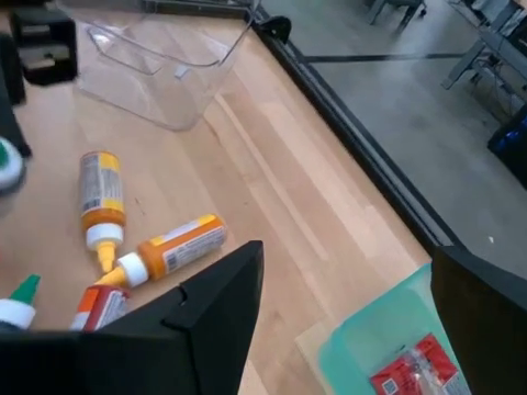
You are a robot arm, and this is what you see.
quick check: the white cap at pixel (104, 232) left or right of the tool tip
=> Pretty sure it's left.
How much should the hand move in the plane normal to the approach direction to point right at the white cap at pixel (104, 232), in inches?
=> It's 7.6 inches left and 3.2 inches down.
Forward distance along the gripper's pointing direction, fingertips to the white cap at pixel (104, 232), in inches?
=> Looks like 7.0 inches.
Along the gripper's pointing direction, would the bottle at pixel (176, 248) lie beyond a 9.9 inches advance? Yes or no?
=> no
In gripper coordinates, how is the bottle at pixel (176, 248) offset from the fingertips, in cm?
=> The gripper should go 13.6 centimeters left, 10.0 centimeters down and 18.4 centimeters forward.
